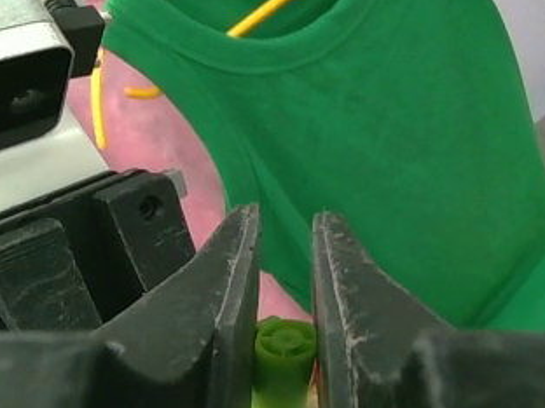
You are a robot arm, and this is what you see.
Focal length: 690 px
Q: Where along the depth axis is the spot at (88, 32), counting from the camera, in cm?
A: 19.8
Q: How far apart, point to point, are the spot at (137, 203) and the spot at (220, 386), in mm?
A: 129
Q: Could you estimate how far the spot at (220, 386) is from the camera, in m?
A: 0.076
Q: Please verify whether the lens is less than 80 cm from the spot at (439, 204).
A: Yes.
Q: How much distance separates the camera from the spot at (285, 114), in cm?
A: 46.1
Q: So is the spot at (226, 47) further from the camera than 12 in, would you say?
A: Yes.
